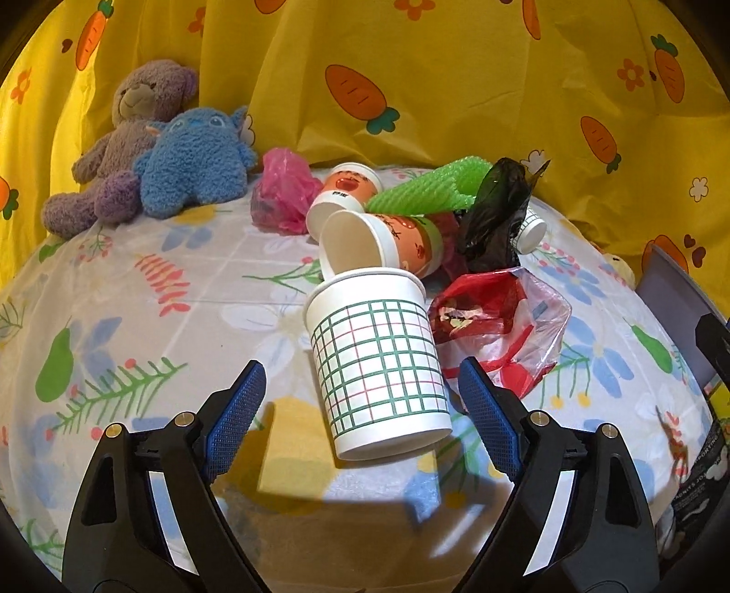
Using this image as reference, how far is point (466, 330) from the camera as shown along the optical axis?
140 millimetres

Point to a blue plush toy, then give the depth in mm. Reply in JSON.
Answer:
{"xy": [196, 160], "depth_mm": 306}

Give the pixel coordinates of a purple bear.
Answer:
(123, 137)

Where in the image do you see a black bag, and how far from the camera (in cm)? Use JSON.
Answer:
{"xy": [497, 215], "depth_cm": 14.6}

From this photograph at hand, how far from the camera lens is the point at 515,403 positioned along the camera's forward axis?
77 mm

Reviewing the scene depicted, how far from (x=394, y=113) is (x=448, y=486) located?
1.768 ft

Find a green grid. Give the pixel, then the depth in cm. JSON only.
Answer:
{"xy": [379, 361], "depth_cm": 10.5}

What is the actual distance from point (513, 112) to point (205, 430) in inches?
20.67

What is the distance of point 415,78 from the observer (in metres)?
0.374

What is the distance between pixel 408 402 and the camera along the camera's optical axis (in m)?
0.095

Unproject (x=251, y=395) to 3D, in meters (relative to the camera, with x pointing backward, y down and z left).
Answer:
(-0.099, 0.041, 0.044)

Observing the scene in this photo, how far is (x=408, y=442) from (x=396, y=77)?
1.730ft

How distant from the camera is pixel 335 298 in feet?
0.416

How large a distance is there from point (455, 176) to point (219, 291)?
19.8cm

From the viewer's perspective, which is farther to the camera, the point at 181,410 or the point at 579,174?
the point at 579,174

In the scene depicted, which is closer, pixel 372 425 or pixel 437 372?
pixel 372 425

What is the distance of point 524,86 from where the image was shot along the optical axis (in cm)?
29.8

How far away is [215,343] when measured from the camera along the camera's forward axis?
0.169 metres

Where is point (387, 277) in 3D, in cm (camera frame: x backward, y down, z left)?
(-13.1, -0.6, -1.2)

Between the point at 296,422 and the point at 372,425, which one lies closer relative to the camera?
the point at 372,425

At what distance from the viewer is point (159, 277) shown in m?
0.215

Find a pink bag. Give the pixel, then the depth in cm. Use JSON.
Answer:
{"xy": [283, 192], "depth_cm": 25.6}
